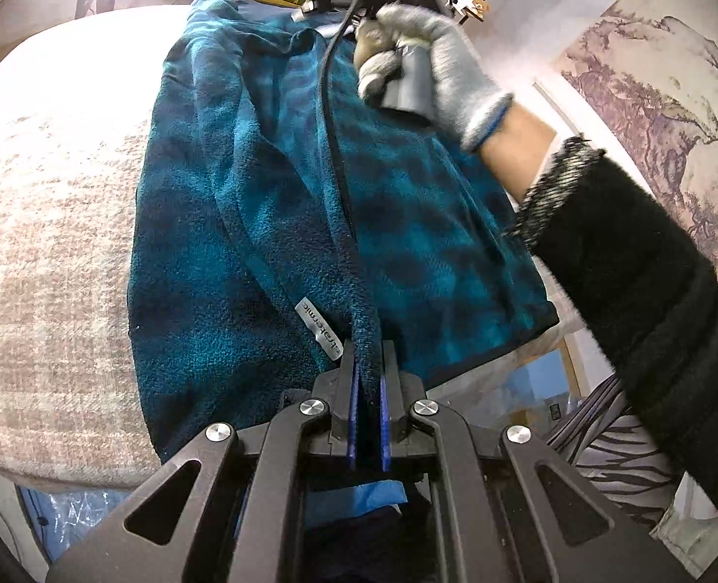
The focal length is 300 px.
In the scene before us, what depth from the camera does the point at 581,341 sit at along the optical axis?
1009 mm

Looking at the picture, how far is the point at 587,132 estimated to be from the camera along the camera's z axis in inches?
32.52

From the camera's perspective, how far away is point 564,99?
874 millimetres

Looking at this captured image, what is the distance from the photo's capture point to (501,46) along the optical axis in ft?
3.587

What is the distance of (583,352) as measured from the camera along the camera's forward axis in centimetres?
99.7

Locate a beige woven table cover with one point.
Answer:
[57,237]

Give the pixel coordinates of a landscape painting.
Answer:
[659,101]

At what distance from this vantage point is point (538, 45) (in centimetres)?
90.1
